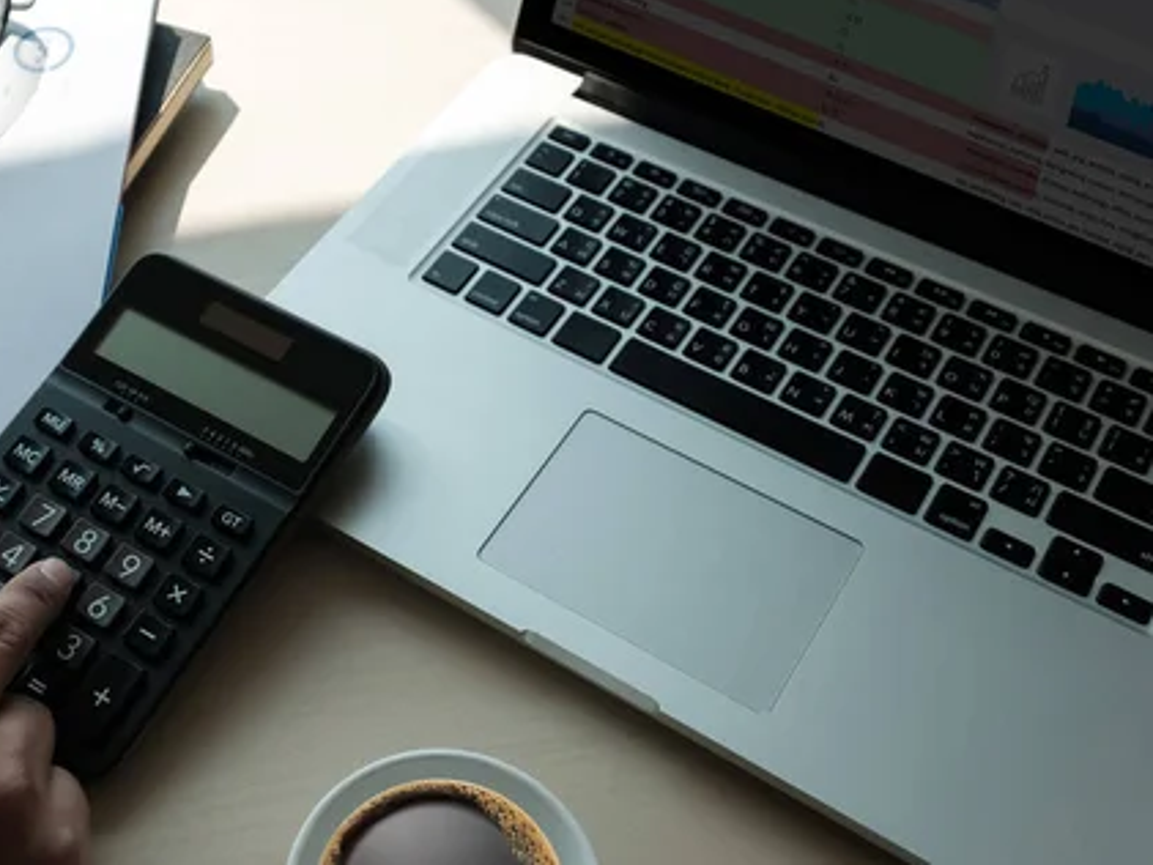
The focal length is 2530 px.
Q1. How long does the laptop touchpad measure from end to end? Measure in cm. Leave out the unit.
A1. 10.0

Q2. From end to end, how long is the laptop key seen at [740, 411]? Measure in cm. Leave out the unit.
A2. 8.6

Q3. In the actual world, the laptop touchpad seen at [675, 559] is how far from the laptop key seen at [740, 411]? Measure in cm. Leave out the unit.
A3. 6.2

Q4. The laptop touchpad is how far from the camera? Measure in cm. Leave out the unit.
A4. 78.4

